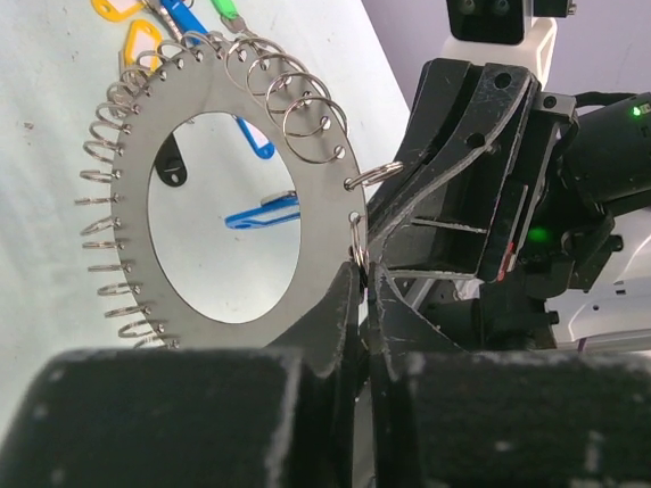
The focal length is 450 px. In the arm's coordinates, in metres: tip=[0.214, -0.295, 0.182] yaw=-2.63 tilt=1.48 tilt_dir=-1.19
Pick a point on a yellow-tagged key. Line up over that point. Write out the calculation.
Yellow-tagged key: pixel (115, 1)
Where the gripper would land: (306, 287)
Error right in the image ≈ -0.062 m
Error up in the image ≈ 0.220 m
Image right, in the arm's axes = (cos(yaw), sin(yaw)) = (cos(-2.63), sin(-2.63)) = (-0.872, -0.490)
Image up, in the arm's axes = (-sin(yaw), cos(yaw)) = (0.490, -0.872)
Move = error right × image right + error up × image up = -0.062 × (-0.872, -0.490) + 0.220 × (0.490, -0.872) = (0.162, -0.161) m
Goal = tip + move = (0.214, -0.295) + (0.162, -0.161) = (0.376, -0.456) m
Length of the move = √(0.162² + (-0.161)²) = 0.228 m
Lined up to begin with (within 0.02 m)? 0.228 ≥ 0.02, so no
